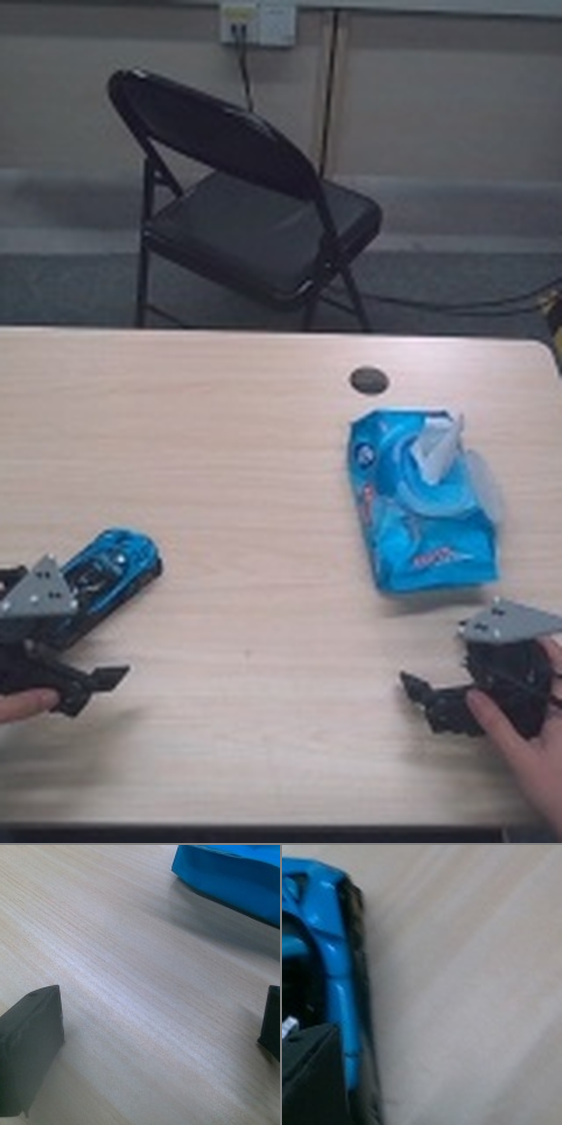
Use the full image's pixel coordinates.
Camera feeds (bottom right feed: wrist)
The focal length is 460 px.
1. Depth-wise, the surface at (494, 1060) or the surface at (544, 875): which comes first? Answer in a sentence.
That would be the surface at (494, 1060).
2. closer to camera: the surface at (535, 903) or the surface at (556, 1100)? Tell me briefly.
The surface at (556, 1100).
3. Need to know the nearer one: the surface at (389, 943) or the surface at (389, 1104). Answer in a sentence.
The surface at (389, 1104) is closer.
